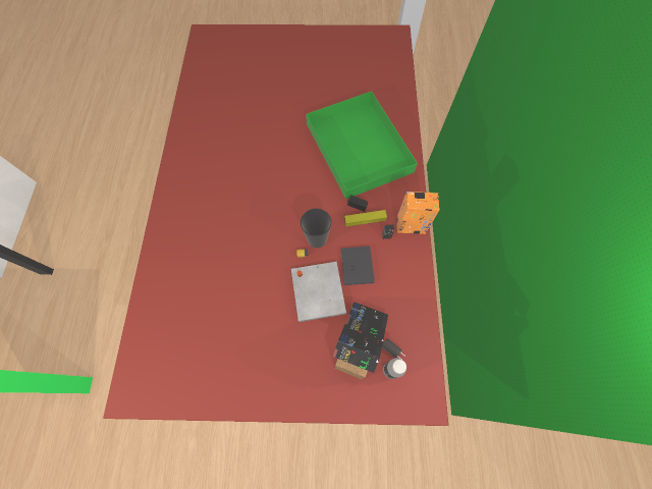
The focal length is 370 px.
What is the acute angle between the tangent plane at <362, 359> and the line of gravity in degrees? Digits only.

49

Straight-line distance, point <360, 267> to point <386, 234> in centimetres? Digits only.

12

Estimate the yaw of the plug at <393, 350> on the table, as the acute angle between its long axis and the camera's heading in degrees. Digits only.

49

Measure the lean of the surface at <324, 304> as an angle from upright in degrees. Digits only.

90

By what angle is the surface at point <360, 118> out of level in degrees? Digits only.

0

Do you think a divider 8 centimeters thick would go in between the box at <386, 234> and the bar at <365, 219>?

no

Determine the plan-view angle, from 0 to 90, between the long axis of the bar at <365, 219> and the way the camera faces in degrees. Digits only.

82

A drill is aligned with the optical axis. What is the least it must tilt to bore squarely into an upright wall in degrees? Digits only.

68

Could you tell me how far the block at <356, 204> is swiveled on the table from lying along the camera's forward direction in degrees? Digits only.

65

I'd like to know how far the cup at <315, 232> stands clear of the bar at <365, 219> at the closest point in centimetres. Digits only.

6

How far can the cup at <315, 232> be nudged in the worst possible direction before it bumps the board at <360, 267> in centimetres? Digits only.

5

